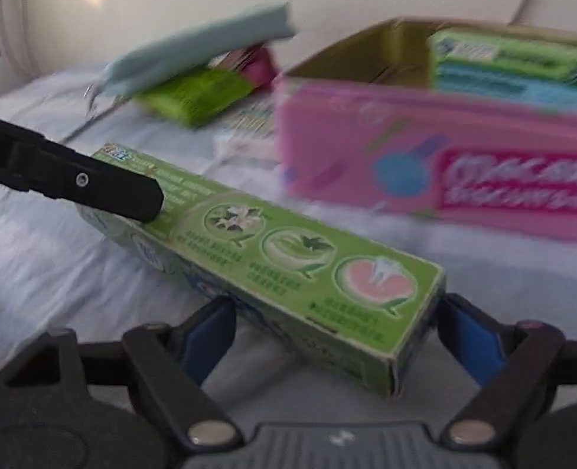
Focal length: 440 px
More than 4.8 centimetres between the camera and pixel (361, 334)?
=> Yep.
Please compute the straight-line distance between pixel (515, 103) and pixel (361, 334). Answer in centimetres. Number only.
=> 13.1
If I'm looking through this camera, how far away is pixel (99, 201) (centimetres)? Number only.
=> 13.7
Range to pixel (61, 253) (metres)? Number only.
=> 0.227
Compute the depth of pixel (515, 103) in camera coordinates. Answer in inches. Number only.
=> 6.7
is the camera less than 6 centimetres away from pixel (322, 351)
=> Nope.
